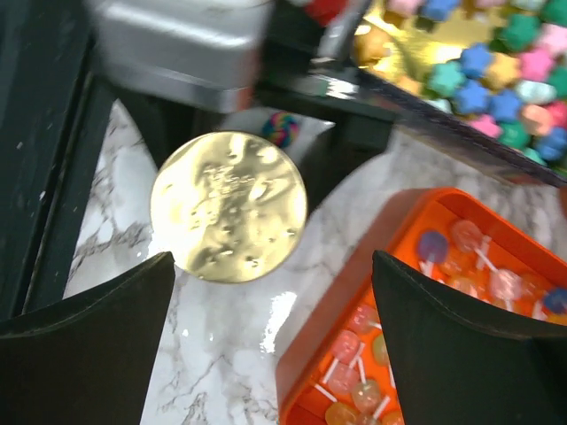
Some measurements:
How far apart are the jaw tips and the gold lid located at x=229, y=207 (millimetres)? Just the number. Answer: 49
